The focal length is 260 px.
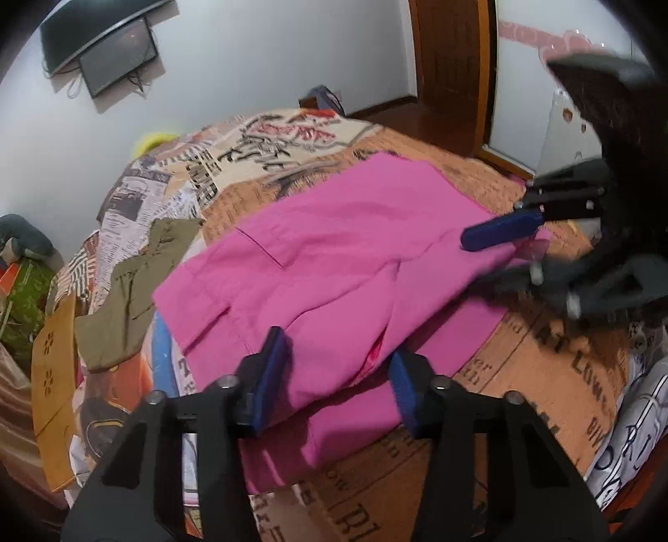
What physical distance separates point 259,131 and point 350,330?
0.586 metres

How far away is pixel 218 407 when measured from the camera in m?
0.062

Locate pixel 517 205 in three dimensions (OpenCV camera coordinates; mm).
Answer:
(120, -42, 134)

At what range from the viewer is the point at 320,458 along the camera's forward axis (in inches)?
3.66

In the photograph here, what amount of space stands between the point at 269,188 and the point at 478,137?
4.431 ft

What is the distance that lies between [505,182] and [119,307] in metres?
0.635

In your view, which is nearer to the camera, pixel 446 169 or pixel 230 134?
pixel 446 169

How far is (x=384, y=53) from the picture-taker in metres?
1.508

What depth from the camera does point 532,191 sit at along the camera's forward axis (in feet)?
0.428

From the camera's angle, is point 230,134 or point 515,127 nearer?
point 230,134

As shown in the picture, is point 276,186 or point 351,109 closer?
point 276,186

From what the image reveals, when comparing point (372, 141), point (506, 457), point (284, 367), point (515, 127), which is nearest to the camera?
point (506, 457)

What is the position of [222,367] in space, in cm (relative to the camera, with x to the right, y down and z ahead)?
(-6.5, 5.7, 13.0)

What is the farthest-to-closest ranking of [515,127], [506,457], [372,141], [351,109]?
[351,109] > [515,127] > [372,141] > [506,457]

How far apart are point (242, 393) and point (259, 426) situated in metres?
0.013

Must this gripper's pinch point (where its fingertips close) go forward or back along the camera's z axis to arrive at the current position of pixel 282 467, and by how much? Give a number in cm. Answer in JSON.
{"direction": "back", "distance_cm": 4.0}

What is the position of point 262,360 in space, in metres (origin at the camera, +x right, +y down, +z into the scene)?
(-0.028, 0.035, 0.092)

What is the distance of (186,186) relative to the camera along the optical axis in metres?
0.480

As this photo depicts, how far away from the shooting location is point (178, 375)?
0.158 meters

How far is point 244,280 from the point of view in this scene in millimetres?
170

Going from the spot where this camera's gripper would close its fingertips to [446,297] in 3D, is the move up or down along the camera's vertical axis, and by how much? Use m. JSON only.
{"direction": "up", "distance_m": 0.020}

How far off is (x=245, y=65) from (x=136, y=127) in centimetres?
70.6

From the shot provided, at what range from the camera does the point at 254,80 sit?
116.2 centimetres

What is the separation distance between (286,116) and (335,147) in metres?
0.234

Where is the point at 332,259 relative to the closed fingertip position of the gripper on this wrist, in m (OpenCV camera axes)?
(-0.002, -0.041, 0.039)

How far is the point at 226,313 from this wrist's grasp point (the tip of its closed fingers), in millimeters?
73

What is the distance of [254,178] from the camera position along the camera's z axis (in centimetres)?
35.3
